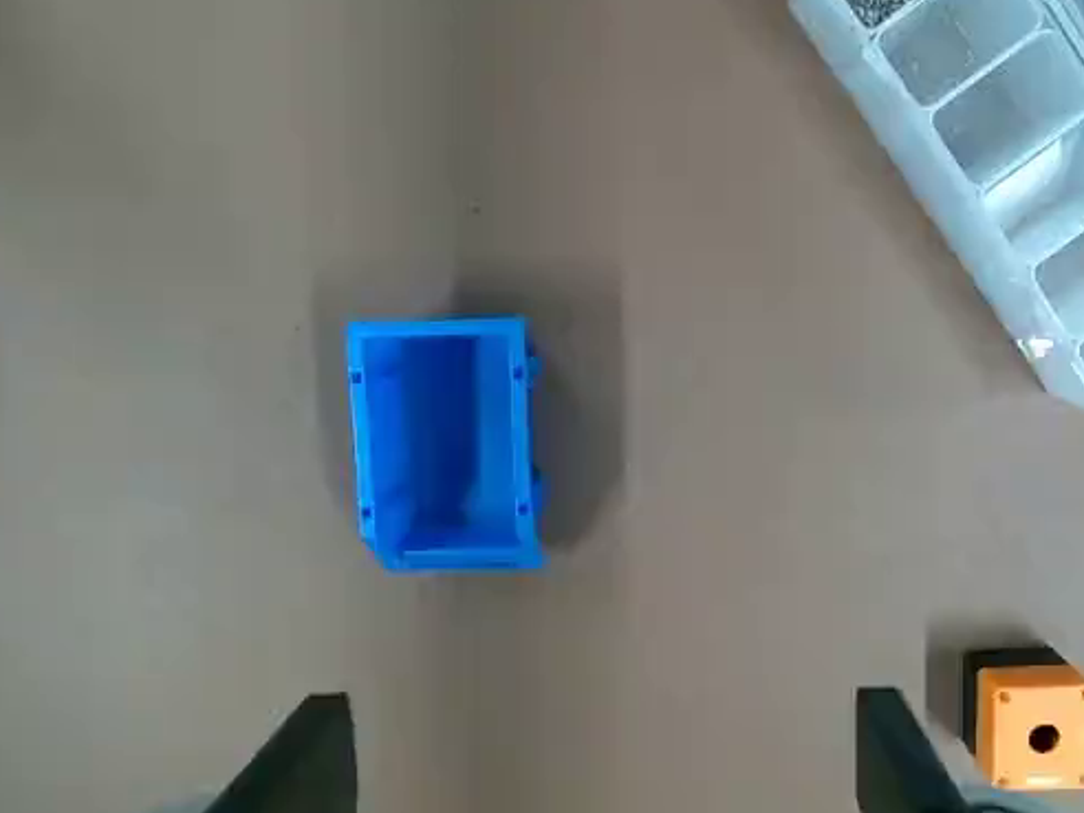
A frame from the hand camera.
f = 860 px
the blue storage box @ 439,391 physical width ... 11.2 cm
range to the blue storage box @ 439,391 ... 61.8 cm
